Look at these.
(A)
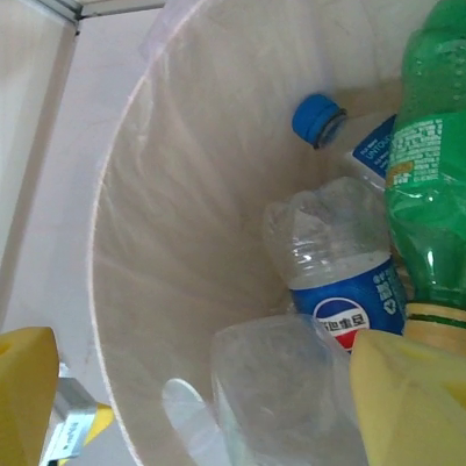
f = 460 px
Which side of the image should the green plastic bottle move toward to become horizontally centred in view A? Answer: left
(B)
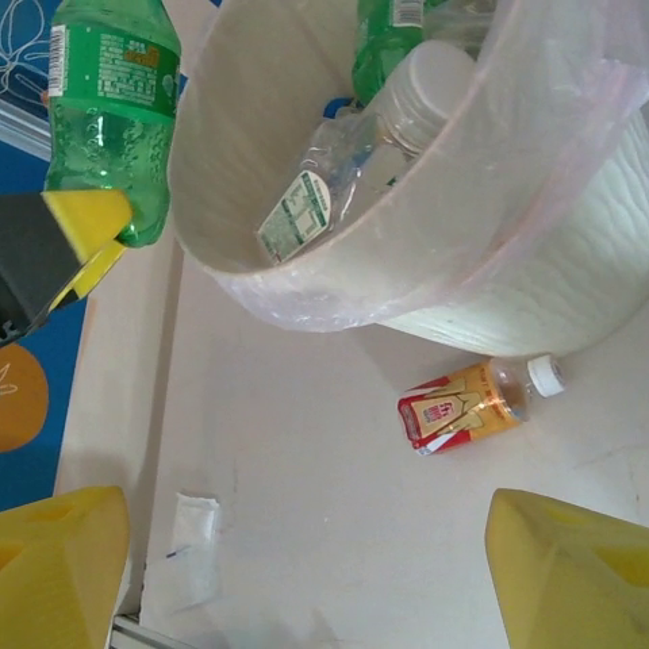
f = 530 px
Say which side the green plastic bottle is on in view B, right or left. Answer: left
